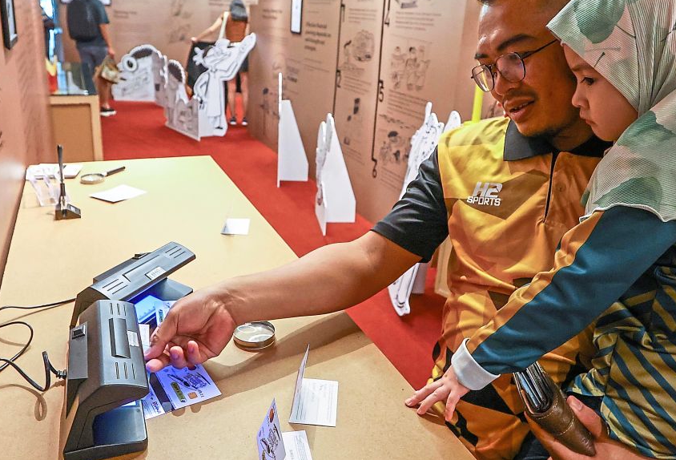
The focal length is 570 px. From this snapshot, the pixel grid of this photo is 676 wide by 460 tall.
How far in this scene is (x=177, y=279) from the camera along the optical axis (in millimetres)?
1478

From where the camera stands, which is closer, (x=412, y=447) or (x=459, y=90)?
(x=412, y=447)

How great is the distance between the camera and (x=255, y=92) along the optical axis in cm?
709

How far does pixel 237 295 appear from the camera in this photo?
123cm

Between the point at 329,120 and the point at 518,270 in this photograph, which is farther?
the point at 329,120

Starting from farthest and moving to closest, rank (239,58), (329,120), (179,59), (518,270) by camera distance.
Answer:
(179,59) > (239,58) > (329,120) > (518,270)

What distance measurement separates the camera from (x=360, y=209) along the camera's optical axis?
472 centimetres

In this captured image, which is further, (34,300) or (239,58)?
(239,58)

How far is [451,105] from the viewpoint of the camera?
3426mm

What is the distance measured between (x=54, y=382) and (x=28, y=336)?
0.66 ft

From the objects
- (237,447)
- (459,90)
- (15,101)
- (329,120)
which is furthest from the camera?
(329,120)

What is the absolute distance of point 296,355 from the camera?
121cm

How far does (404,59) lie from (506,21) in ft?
9.19

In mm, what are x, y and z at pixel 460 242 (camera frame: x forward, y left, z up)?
(1331, -283, -29)

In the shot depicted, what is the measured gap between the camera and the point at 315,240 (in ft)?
13.4

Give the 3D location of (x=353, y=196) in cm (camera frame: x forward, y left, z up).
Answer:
(431, -12, 25)

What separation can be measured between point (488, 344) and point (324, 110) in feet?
14.8

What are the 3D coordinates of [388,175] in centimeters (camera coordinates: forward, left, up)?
(418, -36, 40)

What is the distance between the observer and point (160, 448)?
925mm

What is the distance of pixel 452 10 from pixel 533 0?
235 cm

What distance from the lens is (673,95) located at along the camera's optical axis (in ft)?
3.14

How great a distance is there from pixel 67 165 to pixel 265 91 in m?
4.58

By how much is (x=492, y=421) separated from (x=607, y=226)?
49 centimetres
